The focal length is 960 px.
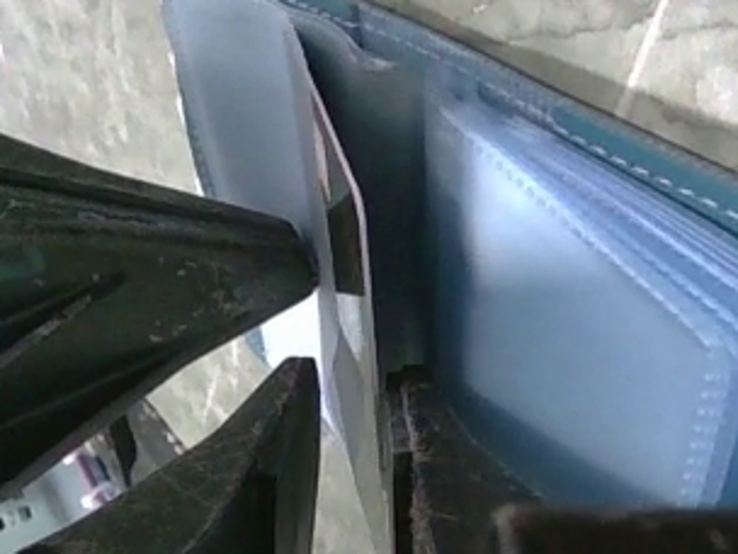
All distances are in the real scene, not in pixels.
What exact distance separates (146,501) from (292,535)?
0.03 m

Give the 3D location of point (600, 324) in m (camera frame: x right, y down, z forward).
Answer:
(0.024, 0.005, 0.098)

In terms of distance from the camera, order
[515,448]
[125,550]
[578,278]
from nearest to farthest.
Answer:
[125,550] < [578,278] < [515,448]

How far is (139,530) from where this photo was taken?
0.08m

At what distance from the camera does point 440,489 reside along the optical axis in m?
0.09

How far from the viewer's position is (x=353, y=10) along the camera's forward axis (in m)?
0.14

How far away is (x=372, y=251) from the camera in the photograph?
140 millimetres

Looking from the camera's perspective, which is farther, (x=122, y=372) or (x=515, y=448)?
(x=122, y=372)

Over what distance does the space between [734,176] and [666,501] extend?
3.4cm

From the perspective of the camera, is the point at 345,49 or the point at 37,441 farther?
the point at 37,441

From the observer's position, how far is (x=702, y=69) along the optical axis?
96 millimetres

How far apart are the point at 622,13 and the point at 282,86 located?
6.6cm

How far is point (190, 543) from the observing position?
79 mm

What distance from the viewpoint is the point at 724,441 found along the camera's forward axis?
3.44 inches

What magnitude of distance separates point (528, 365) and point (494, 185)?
22mm

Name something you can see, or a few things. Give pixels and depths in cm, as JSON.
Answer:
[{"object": "dark card", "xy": [345, 232], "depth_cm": 14.3}]

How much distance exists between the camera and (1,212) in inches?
5.87

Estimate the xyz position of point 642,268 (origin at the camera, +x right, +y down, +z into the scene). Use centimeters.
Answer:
(2.6, -0.1, 9.1)
